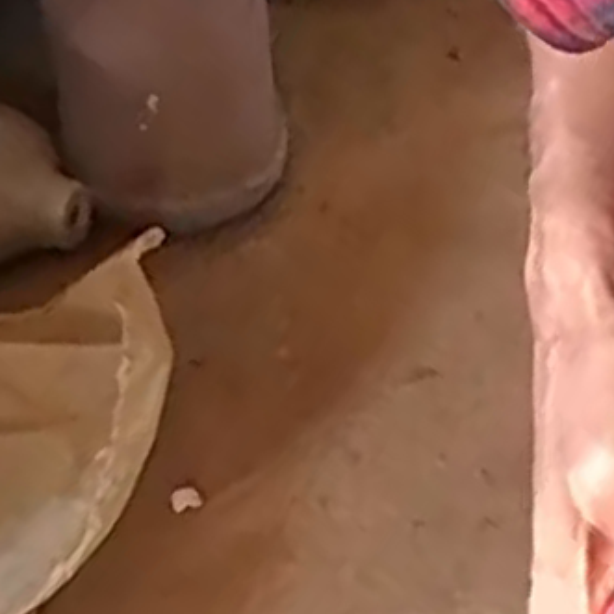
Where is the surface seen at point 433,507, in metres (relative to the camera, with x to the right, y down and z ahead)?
(0.064, 0.101, 0.615)

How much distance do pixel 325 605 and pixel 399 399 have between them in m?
0.150

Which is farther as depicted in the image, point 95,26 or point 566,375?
point 95,26

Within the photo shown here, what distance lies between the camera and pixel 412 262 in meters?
0.783

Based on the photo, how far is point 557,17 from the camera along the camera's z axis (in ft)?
0.770

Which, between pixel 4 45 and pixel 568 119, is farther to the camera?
pixel 4 45

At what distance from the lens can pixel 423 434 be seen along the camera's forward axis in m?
0.659

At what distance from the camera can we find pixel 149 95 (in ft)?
2.498

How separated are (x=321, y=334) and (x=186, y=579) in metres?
0.197

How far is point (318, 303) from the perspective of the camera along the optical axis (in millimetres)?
765

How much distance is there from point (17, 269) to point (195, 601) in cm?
28.5

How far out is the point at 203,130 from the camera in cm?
78.1

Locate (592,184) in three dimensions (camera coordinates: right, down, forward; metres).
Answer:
(0.086, -0.037, 0.362)

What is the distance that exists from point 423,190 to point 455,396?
20.6 centimetres

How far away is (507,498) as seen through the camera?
1.992 feet

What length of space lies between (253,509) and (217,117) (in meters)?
0.276

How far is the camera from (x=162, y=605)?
1.927 ft

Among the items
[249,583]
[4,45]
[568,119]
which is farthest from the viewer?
[4,45]

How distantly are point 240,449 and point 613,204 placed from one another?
1.134ft

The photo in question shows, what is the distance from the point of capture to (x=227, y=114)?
785 mm

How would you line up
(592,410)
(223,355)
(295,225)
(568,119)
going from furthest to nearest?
(295,225) → (223,355) → (568,119) → (592,410)

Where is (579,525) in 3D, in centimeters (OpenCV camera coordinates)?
(7.2, 5.8, 32.1)
